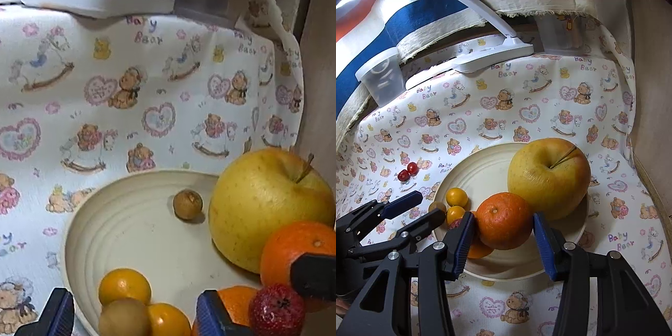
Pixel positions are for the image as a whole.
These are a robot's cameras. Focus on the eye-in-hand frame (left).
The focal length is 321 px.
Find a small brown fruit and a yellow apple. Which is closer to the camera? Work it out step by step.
Small brown fruit: pixel (188, 205), depth: about 24.4 cm
Yellow apple: pixel (269, 210), depth: about 17.4 cm
Comparison: 17.4 < 24.4
Closer: yellow apple
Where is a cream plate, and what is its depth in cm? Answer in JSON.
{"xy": [134, 231], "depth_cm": 23.3}
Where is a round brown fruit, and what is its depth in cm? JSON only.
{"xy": [125, 324], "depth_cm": 14.1}
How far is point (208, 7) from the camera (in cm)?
27.3
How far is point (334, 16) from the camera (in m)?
0.264
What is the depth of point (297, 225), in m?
0.146
